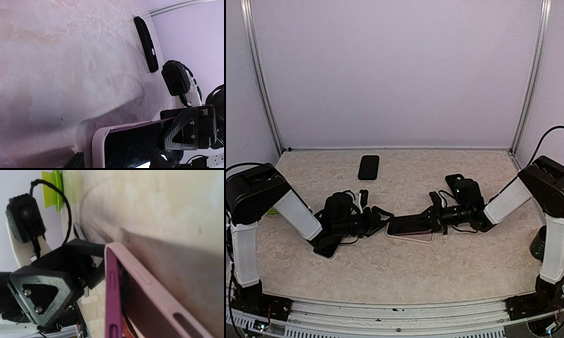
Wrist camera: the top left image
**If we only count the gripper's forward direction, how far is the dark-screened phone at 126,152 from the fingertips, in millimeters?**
About 15 millimetres along the axis.

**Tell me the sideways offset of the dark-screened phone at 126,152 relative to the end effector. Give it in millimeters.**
Probably 9 millimetres to the right.

